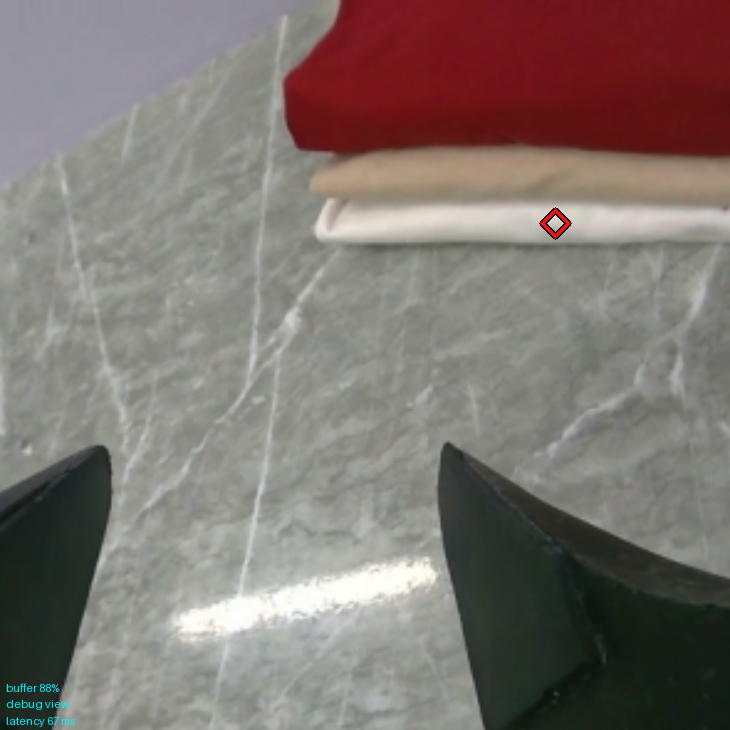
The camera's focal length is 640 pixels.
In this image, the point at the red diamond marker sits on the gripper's right.
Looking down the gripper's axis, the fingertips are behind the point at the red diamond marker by 191 mm.
